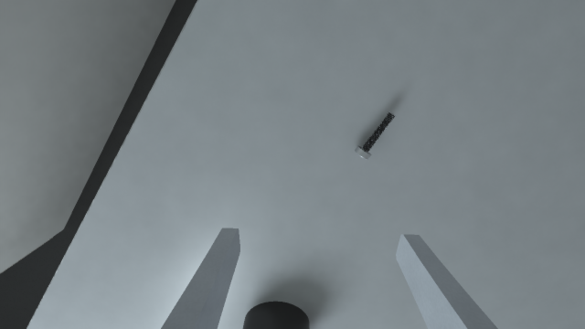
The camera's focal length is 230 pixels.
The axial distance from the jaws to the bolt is 4.7 inches.
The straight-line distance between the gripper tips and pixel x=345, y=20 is 6.7 inches.
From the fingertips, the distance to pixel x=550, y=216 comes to 12.1 inches.
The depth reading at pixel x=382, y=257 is 10.8 inches.
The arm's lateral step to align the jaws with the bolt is 2.3 inches to the right.
